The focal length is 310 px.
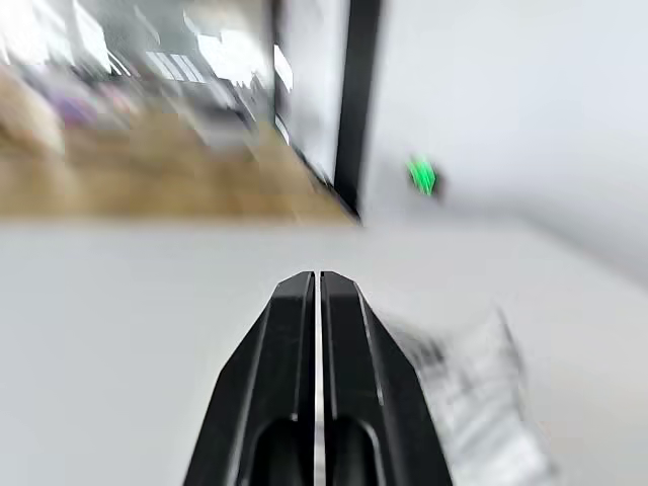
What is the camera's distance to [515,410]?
0.21 meters

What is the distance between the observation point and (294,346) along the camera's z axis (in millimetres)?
63

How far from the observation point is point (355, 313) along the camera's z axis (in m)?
0.07

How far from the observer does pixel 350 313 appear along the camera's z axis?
7.1 centimetres

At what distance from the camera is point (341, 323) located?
69 mm

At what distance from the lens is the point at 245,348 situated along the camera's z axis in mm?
64

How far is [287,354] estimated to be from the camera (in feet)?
0.20

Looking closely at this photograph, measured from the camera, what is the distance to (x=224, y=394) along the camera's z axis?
5.8 cm

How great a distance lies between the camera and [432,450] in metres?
0.05
